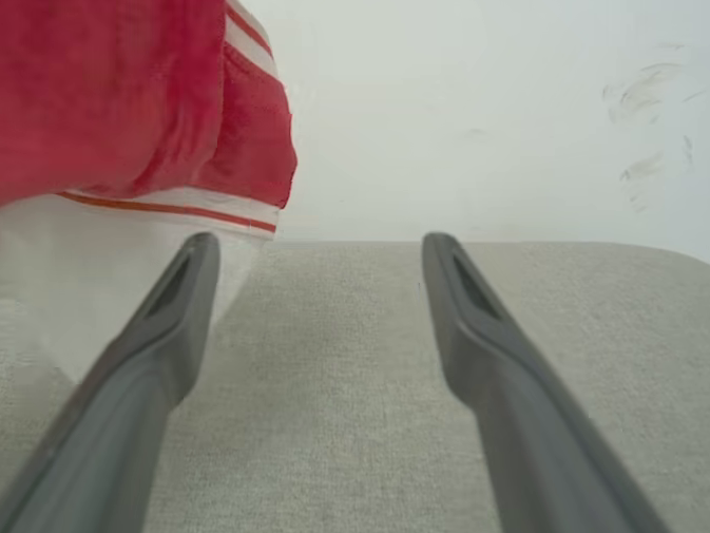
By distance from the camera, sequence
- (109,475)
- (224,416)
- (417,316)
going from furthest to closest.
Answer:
(417,316) > (224,416) > (109,475)

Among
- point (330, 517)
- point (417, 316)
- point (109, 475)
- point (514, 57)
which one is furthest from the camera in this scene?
point (514, 57)

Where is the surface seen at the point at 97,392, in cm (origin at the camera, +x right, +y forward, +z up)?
(-3.6, 7.1, -1.8)

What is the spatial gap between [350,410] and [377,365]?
1.61 inches

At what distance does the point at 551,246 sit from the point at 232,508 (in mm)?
380

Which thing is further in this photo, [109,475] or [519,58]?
[519,58]

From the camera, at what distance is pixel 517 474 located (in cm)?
7.0

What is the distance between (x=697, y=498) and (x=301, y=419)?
7.63 inches

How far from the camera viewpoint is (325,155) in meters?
0.610

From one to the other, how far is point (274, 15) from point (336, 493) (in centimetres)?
48.3

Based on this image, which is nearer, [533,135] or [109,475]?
[109,475]

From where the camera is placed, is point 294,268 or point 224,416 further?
point 294,268

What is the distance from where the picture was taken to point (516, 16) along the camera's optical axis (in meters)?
0.543

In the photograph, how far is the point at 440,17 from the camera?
54.2 cm

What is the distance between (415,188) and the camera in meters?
0.632

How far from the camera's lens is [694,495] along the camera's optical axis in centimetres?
25.9

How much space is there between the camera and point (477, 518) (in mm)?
243

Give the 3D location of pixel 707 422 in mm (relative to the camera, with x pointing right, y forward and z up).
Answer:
(193, 299, -85)

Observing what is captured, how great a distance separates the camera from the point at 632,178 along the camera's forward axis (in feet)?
2.072

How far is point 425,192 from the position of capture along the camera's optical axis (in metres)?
0.634

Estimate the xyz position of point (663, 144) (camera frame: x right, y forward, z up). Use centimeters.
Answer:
(36.0, 61.1, 14.4)

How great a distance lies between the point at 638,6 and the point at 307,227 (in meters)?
0.444

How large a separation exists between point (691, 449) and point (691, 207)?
471 millimetres
